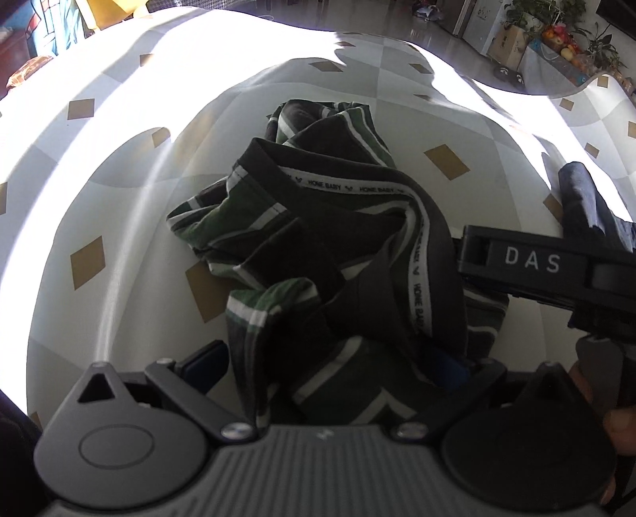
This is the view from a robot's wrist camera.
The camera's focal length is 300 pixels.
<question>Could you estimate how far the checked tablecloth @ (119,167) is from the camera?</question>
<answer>Around 10.7 in</answer>
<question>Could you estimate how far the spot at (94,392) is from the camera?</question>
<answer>Around 2.7 in</answer>
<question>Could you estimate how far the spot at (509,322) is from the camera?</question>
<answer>Around 7.7 in</answer>
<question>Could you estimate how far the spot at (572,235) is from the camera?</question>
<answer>Around 9.7 in</answer>
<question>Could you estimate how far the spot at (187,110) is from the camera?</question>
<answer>Around 12.7 in</answer>
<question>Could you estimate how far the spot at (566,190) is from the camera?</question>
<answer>Around 11.2 in</answer>
